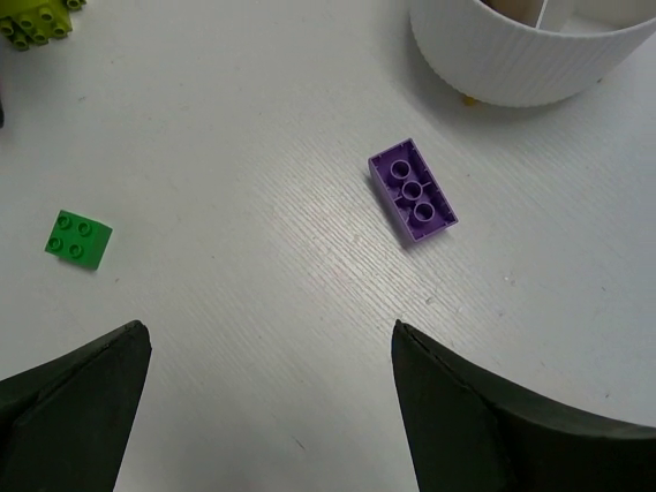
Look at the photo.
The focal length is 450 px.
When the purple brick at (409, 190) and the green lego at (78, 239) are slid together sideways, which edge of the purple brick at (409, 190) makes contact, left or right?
Left
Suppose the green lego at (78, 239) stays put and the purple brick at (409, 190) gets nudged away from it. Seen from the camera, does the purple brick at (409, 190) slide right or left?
Right
